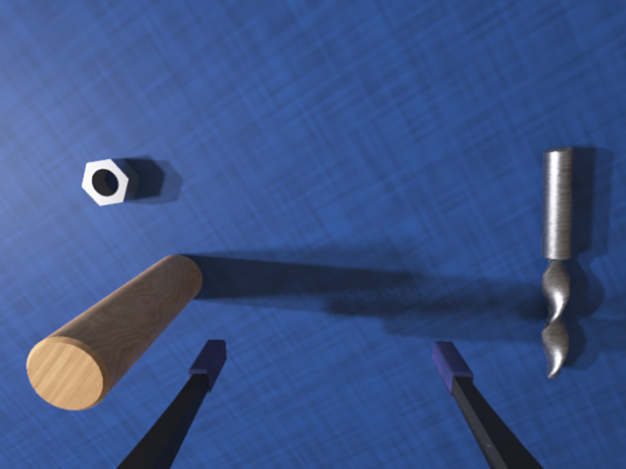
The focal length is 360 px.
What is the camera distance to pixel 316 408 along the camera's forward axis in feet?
0.646

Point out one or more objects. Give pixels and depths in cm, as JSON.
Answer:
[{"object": "nut", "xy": [101, 187], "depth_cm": 16.8}, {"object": "cylinder", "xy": [111, 335], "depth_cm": 11.1}]

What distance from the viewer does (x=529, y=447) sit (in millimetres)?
196

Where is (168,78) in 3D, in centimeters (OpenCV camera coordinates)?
(-6.3, -6.9, 15.9)

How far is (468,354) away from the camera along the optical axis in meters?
0.184

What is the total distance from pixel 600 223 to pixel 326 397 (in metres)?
0.158

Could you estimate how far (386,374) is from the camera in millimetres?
190

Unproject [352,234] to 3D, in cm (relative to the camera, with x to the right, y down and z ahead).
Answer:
(1.9, 0.0, 17.2)

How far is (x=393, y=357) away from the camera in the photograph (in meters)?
0.187

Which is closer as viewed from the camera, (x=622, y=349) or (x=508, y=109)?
(x=508, y=109)

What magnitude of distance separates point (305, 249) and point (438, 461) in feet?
0.467

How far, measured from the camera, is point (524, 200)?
16.4cm

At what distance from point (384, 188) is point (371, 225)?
0.060 feet

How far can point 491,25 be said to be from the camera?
0.148 metres

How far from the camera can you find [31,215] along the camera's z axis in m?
0.178

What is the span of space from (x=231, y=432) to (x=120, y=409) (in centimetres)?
6.4

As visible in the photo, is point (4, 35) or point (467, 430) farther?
point (467, 430)

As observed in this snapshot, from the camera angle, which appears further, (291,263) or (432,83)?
(291,263)
